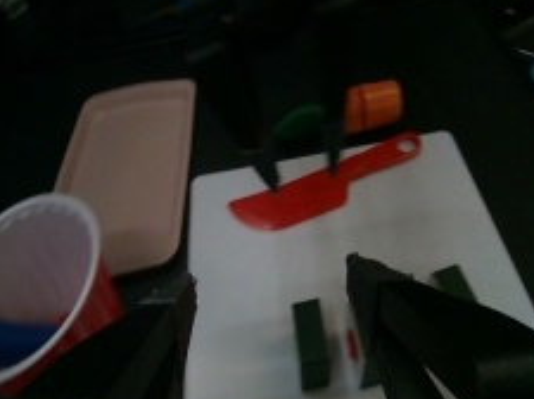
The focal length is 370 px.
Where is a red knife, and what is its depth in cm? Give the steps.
Pixel: (316, 193)
Opposite edges: (242, 221), (419, 151)
Size in pixels = sqrt((419 - 242)^2 + (221 - 151)^2) = 190 px
True size ≈ 16.2 cm
Distance from the camera = focal length * true size / size in pixels = 370 * 16.2 / 190 = 31.5 cm
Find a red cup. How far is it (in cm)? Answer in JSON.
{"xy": [39, 262], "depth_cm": 23.8}
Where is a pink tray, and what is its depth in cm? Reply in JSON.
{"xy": [129, 150], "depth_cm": 37.7}
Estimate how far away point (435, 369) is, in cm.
8.7
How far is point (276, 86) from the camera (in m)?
0.396
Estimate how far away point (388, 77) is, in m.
0.382
